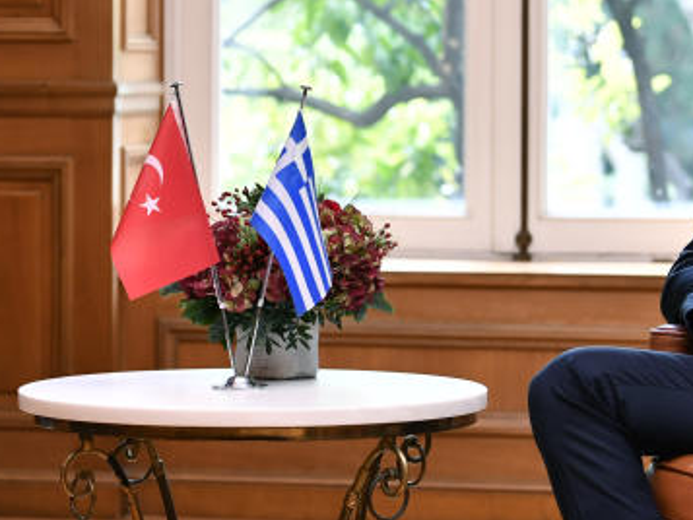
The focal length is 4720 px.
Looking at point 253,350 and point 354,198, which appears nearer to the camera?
point 253,350

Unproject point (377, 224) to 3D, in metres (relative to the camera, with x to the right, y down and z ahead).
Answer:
(0.07, -0.09, 11.34)

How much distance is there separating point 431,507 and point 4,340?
3.55 feet

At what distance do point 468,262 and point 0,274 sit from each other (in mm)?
1091

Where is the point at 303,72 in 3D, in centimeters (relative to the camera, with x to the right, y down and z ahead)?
(-10, -45, 1140)

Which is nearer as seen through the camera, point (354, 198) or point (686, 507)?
point (686, 507)

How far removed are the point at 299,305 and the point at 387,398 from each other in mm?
237

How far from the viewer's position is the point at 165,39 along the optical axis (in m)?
11.4

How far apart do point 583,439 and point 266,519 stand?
14.5 feet

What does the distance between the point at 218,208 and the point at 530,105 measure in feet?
13.2

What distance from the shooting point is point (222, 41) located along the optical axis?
11451mm

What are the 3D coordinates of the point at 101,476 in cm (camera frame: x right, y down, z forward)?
(-57, 50, 1094)

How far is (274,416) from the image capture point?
629 cm

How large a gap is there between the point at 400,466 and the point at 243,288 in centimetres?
44

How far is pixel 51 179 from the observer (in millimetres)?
10828

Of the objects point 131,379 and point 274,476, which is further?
point 274,476

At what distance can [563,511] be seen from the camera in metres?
6.36

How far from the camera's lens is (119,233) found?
22.9 feet

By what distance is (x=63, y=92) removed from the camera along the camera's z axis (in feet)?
35.3

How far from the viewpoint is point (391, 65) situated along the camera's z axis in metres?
11.3

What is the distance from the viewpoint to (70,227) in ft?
35.4
